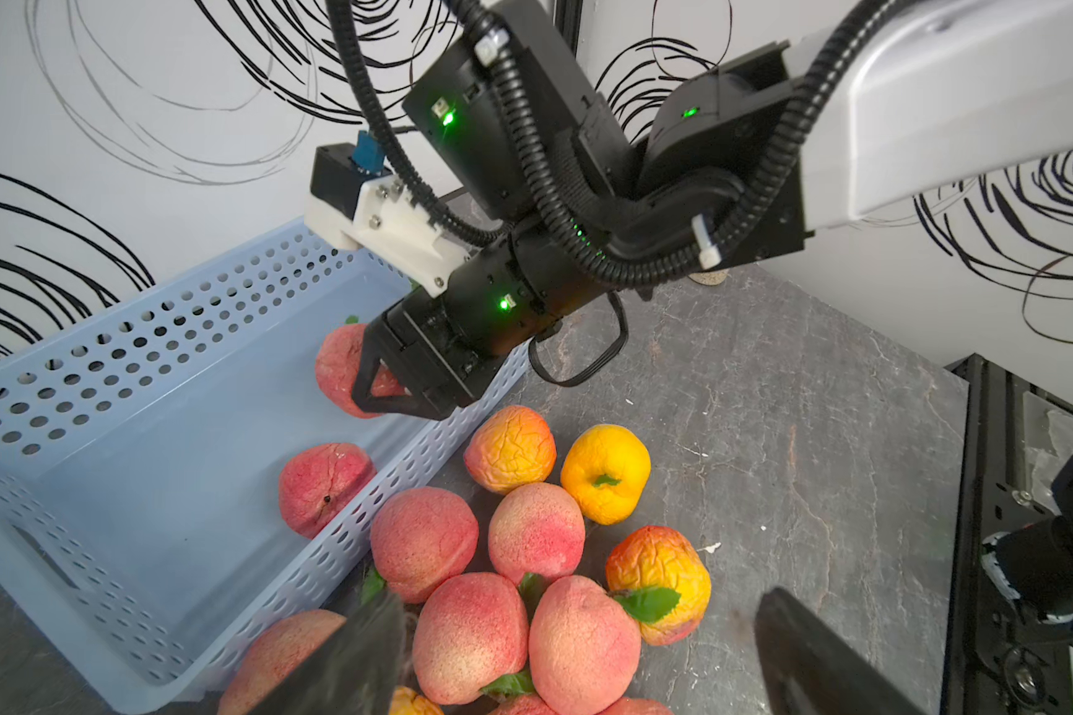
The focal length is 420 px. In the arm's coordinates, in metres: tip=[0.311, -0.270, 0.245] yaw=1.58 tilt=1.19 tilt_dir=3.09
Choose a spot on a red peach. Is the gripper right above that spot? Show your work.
Red peach: at (426, 524)
Spot straight below the gripper: (527, 697)
Error right in the image ≈ -0.072 m
Error up in the image ≈ 0.083 m
Image right, in the arm's axes = (cos(yaw), sin(yaw)) = (cos(1.58), sin(1.58)) = (-0.009, 1.000)
Image up, in the arm's axes = (-sin(yaw), cos(yaw)) = (-1.000, -0.009)
Move = error right * image right + error up * image up = -0.072 * (-0.009, 1.000) + 0.083 * (-1.000, -0.009) = (-0.082, -0.073) m
Goal = tip + move = (0.311, -0.270) + (-0.082, -0.073) = (0.229, -0.343) m
Length of the move = sqrt((-0.082)^2 + (-0.073)^2) = 0.110 m
Lined up (within 0.02 m)? 0.110 >= 0.02, so no
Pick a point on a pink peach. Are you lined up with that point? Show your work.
Pink peach: at (538, 524)
Spot straight below the gripper: (527, 697)
Error right in the image ≈ 0.000 m
Error up in the image ≈ 0.085 m
Image right, in the arm's axes = (cos(yaw), sin(yaw)) = (cos(1.58), sin(1.58)) = (-0.009, 1.000)
Image up, in the arm's axes = (-sin(yaw), cos(yaw)) = (-1.000, -0.009)
Move = error right * image right + error up * image up = 0.000 * (-0.009, 1.000) + 0.085 * (-1.000, -0.009) = (-0.085, -0.001) m
Goal = tip + move = (0.311, -0.270) + (-0.085, -0.001) = (0.226, -0.271) m
Length of the move = sqrt((-0.085)^2 + (-0.001)^2) = 0.085 m
Lined up (within 0.02 m)? 0.085 >= 0.02, so no
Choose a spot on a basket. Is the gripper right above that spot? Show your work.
Basket: at (150, 418)
Spot straight below the gripper: (527, 697)
Error right in the image ≈ -0.321 m
Error up in the image ≈ 0.175 m
Image right, in the arm's axes = (cos(yaw), sin(yaw)) = (cos(1.58), sin(1.58)) = (-0.009, 1.000)
Image up, in the arm's axes = (-sin(yaw), cos(yaw)) = (-1.000, -0.009)
Move = error right * image right + error up * image up = -0.321 * (-0.009, 1.000) + 0.175 * (-1.000, -0.009) = (-0.172, -0.323) m
Goal = tip + move = (0.311, -0.270) + (-0.172, -0.323) = (0.139, -0.593) m
Length of the move = sqrt((-0.172)^2 + (-0.323)^2) = 0.366 m
Lined up (within 0.02 m)? 0.366 >= 0.02, so no
